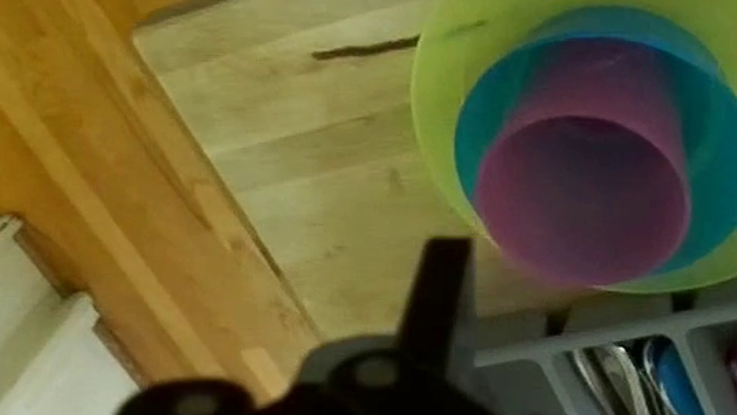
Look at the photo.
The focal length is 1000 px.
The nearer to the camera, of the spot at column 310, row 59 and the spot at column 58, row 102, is the spot at column 310, row 59.
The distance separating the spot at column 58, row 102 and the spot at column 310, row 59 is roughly 140.3 cm.
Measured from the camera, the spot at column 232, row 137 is 49.3 cm away.
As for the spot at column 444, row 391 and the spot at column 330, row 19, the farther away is the spot at column 330, row 19.
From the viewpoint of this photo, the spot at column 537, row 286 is 48.7 cm away.
